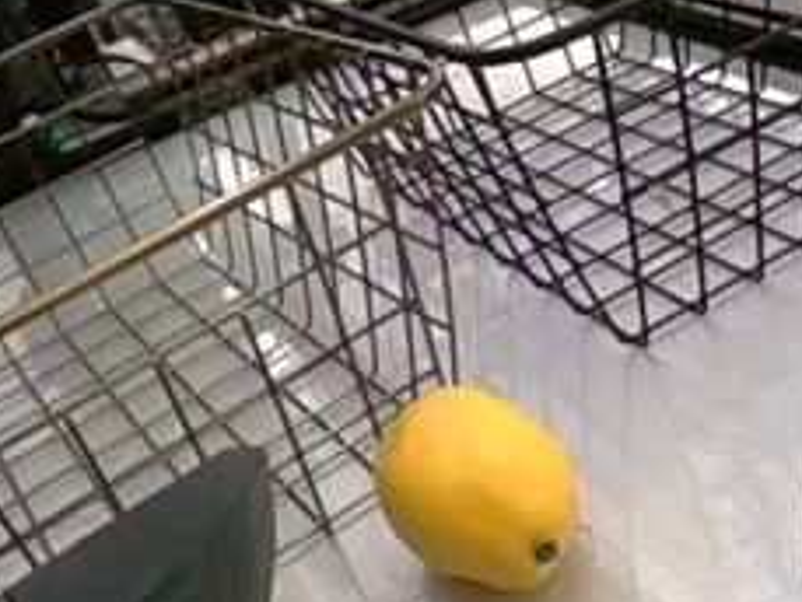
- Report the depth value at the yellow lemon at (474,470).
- Approximately 30.2 centimetres.
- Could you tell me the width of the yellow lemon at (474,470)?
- About 6.0 centimetres.
